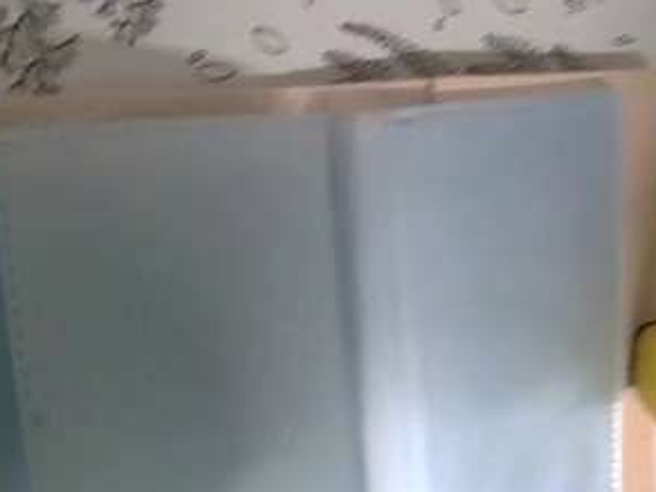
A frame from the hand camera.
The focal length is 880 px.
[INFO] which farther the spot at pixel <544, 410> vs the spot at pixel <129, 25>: The spot at pixel <544, 410>
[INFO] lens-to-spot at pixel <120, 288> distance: 11.5 cm
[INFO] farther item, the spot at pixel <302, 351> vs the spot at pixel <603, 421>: The spot at pixel <603, 421>
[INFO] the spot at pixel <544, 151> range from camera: 15.7 cm
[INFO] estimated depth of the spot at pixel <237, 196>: 12.4 cm
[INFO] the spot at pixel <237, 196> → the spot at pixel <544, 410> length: 7.4 cm
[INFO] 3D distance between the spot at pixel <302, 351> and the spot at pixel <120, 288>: 3.0 cm
